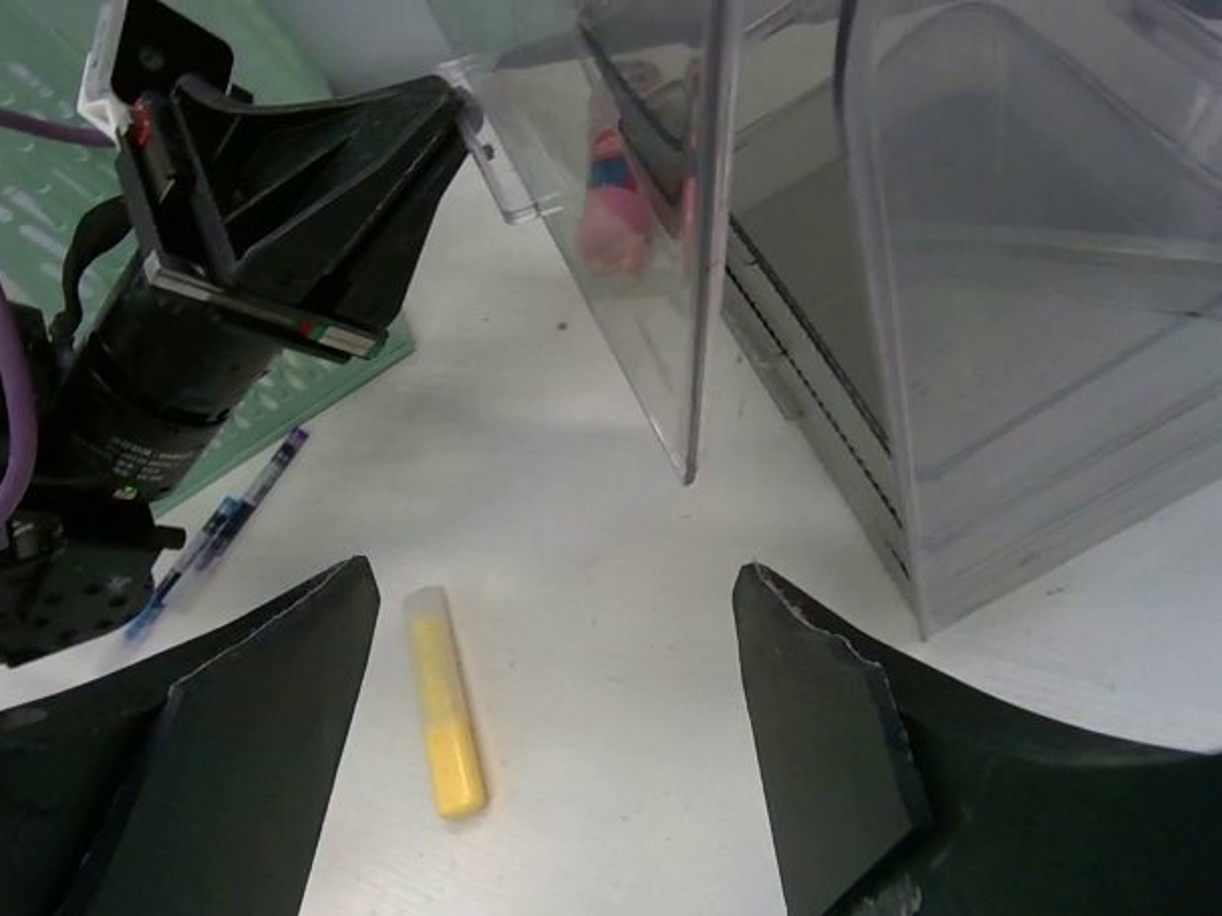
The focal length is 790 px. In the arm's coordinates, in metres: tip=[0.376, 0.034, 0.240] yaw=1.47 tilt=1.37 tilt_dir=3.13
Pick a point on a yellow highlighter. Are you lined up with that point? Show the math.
Yellow highlighter: pixel (449, 735)
Going straight down, the gripper lands at: (776, 751)
Offset right in the picture: about -0.151 m
Offset up in the picture: about 0.013 m
Picture right, in the arm's axes = (cos(yaw), sin(yaw)) = (cos(1.47), sin(1.47)) = (0.101, 0.995)
Picture up, in the arm's axes = (-sin(yaw), cos(yaw)) = (-0.995, 0.101)
Move = offset right * picture right + offset up * picture up = -0.151 * (0.101, 0.995) + 0.013 * (-0.995, 0.101) = (-0.028, -0.149) m
Goal = tip + move = (0.376, 0.034) + (-0.028, -0.149) = (0.348, -0.115) m
Length of the move = sqrt((-0.028)^2 + (-0.149)^2) = 0.152 m
Lined up (within 0.02 m)? 0.152 >= 0.02, so no
